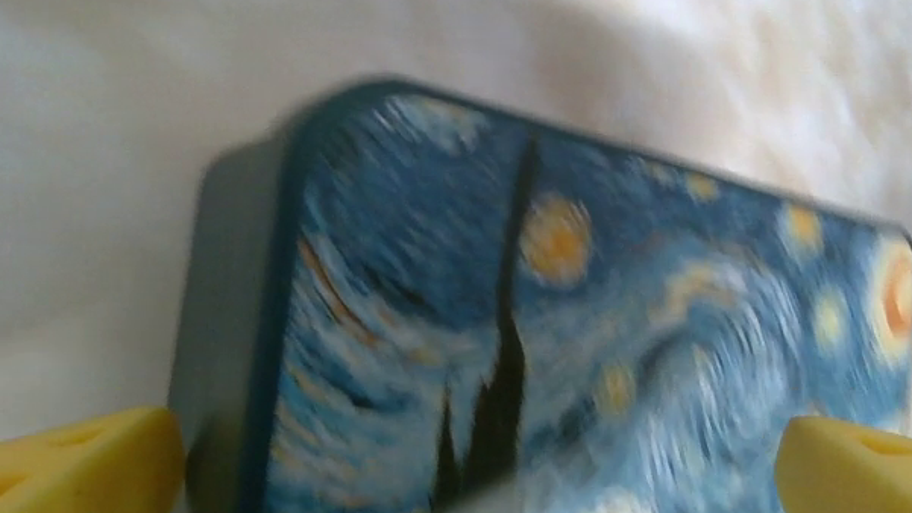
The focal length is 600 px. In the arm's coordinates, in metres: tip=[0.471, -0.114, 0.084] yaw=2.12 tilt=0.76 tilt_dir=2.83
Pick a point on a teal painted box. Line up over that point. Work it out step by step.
Teal painted box: at (493, 348)
Spot straight below the gripper: (480, 443)
Gap right in the picture ≈ -0.005 m, ignoring height (the point only appears right of the landing spot because of the viewpoint)
Gap up in the picture ≈ 0.017 m
Picture right, in the arm's axes = (cos(yaw), sin(yaw)) = (cos(2.12), sin(2.12)) = (-0.522, 0.853)
Picture up, in the arm's axes = (-sin(yaw), cos(yaw)) = (-0.853, -0.522)
Move = gap right × picture right + gap up × picture up = -0.005 × (-0.522, 0.853) + 0.017 × (-0.853, -0.522) = (-0.012, -0.013) m
Goal = tip + move = (0.471, -0.114) + (-0.012, -0.013) = (0.459, -0.127) m
Distance to move = √((-0.012)² + (-0.013)²) = 0.018 m
Lined up before the move (within 0.02 m)? 0.018 < 0.02, so yes
